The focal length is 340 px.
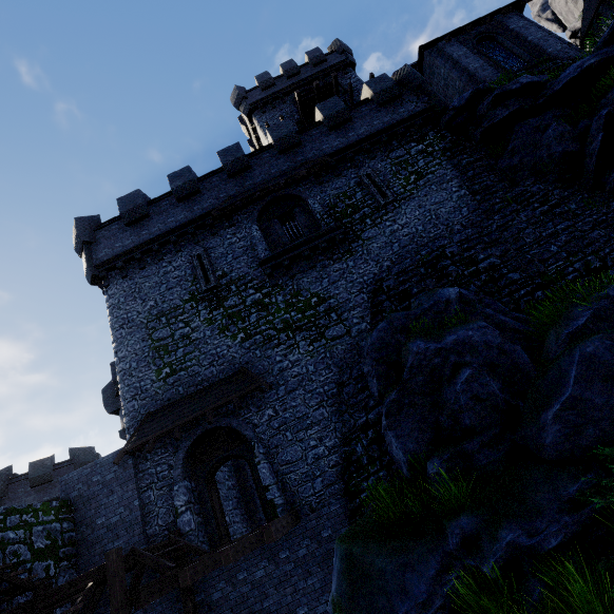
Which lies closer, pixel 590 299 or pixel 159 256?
pixel 590 299

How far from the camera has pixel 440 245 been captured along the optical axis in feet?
46.2

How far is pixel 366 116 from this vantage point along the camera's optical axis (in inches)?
718

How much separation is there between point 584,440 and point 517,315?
17.6 feet

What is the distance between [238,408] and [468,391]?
7.77 metres

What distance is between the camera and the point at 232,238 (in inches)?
668

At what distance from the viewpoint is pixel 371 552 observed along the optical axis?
6890 mm

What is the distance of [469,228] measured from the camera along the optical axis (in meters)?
14.4

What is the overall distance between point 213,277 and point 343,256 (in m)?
6.16

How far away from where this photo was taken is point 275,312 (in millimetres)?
14704

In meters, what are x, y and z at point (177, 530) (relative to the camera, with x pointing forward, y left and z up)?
(11.46, 4.36, -7.54)

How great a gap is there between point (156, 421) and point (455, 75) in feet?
75.6

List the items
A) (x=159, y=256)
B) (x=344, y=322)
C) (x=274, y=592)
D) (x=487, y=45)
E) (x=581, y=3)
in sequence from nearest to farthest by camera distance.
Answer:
(x=274, y=592)
(x=344, y=322)
(x=159, y=256)
(x=487, y=45)
(x=581, y=3)

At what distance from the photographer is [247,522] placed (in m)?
16.3

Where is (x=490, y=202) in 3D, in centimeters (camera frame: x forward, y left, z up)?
(1465, -803, 460)

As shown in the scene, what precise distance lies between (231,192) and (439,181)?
410 inches

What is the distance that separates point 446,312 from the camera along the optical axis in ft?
34.3

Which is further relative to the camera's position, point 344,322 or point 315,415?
point 344,322

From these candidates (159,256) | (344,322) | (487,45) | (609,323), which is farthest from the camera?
(487,45)

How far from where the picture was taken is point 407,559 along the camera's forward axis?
6228mm

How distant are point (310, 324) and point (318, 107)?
12502 millimetres

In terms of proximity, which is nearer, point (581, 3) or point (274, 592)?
point (274, 592)

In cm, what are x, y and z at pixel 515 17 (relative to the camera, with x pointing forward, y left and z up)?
(1943, -1210, 1681)
